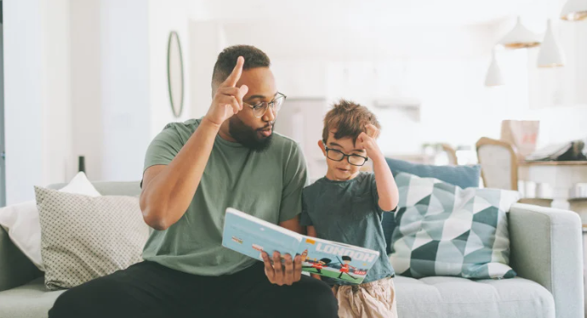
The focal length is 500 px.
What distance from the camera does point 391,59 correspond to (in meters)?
9.08

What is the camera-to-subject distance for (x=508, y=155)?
3.84 meters

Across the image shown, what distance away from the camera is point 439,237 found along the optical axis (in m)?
2.03

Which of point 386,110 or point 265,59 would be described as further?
point 386,110

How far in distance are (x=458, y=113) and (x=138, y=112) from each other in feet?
21.6

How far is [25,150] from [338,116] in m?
2.60

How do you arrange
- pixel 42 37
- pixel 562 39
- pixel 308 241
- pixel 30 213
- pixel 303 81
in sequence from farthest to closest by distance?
pixel 303 81 > pixel 562 39 > pixel 42 37 > pixel 30 213 > pixel 308 241

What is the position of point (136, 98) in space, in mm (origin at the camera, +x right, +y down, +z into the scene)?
(-1222, -474, 3891)

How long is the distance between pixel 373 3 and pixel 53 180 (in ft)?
16.5

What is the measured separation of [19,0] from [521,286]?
3323mm

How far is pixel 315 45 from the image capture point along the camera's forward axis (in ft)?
28.2

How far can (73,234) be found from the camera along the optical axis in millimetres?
1815

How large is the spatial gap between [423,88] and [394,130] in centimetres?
93

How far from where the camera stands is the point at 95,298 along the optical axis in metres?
1.22

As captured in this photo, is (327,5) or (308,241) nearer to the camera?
(308,241)

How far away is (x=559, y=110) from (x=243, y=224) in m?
6.30

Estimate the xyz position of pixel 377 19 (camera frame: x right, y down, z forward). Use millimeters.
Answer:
(1314, -2182, 7836)

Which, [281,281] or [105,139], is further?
[105,139]

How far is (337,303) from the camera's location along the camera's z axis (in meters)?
1.29

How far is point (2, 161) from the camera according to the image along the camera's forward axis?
388 cm

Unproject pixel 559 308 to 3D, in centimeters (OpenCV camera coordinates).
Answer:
(97, 54, 181)

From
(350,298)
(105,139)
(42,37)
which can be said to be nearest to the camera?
(350,298)

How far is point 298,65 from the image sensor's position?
8.95 metres
